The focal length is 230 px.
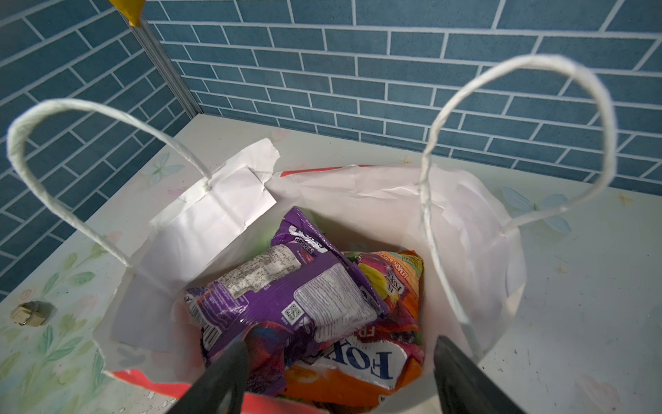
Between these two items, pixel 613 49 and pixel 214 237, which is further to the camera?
pixel 613 49

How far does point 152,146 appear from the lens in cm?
67.9

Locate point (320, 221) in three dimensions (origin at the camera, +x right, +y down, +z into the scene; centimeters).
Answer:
(-1.8, 0.5, 26.4)

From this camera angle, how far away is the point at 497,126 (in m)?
0.440

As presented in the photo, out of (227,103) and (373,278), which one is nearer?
(373,278)

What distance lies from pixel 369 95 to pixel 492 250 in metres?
0.436

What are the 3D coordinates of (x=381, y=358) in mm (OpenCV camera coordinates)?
(36, 109, 192)

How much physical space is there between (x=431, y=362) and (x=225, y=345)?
6.29 inches

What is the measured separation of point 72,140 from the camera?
1.731 feet

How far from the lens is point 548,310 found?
0.332 m

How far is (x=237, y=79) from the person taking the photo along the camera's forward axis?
60.2 cm

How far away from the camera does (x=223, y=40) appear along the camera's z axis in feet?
1.746

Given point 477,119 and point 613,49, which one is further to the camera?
point 477,119

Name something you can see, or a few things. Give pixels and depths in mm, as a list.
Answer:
- orange packet [358, 376]: 181 mm
- purple packet [286, 297]: 171 mm

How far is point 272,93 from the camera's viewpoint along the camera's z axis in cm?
58.9

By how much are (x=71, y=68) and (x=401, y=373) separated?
0.809 meters

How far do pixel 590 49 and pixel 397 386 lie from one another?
477mm

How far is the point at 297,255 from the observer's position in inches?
8.16
